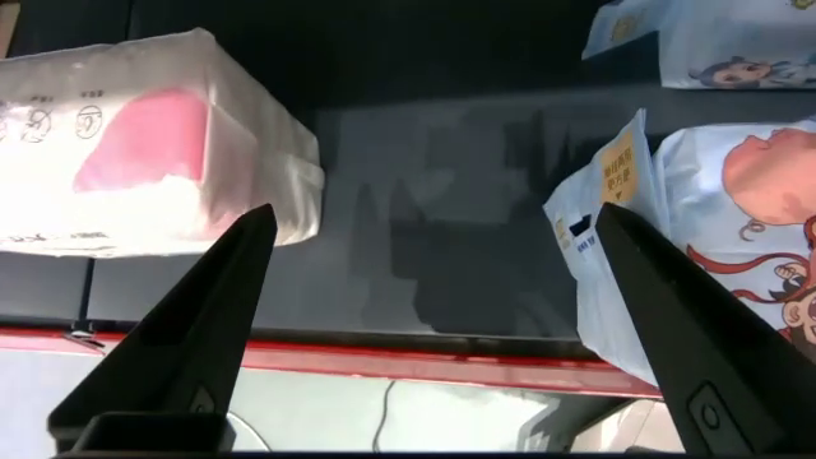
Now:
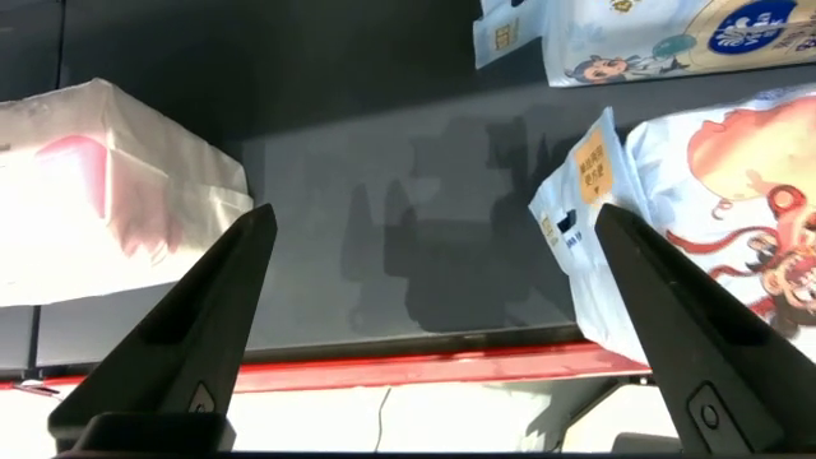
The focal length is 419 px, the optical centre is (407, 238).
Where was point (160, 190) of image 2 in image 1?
[249, 155]
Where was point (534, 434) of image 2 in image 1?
[540, 434]
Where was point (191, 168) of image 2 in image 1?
[272, 135]
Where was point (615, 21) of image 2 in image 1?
[784, 18]
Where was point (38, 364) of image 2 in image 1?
[89, 316]
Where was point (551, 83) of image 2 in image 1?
[664, 83]
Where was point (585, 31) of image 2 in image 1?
[739, 28]
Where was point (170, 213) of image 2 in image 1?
[254, 180]
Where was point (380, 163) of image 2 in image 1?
[466, 151]
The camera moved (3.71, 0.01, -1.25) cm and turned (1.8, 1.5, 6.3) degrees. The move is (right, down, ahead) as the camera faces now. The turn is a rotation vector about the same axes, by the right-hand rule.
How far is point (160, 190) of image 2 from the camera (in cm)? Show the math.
Same point in image 1: (249, 155)
Lens distortion: small
With the camera's turn undone = (249, 155) rotated by (-1.8, -1.5, -6.3) degrees = (230, 186)
Disparity in x = 230 - 160 = 70 px
Pixels from centre = 230 - 407 = -177 px
Depth = (focal length * move right - pixels from centre * move ahead) / disparity = (419 * 3.71 - (-177) * (-1.25)) / 70 = (1554.49 - 221.25) / 70 = 1333.24 / 70 = 19.0 cm
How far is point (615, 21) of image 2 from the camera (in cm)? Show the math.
Same point in image 1: (784, 18)
Lens distortion: small
With the camera's turn undone = (784, 18) rotated by (-1.8, -1.5, -6.3) degrees = (734, 1)
Disparity in x = 734 - 615 = 119 px
Pixels from centre = 734 - 407 = 327 px
Depth = (focal length * move right - pixels from centre * move ahead) / disparity = (419 * 3.71 - 327 * (-1.25)) / 119 = (1554.49 - (-408.75)) / 119 = 1963.24 / 119 = 16.5 cm
